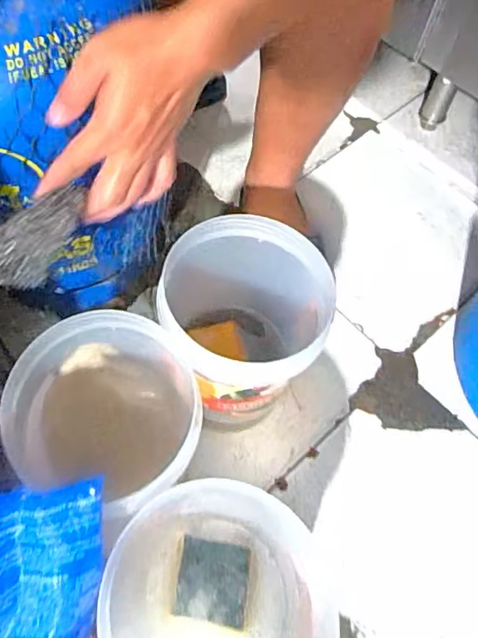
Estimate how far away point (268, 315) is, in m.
0.501
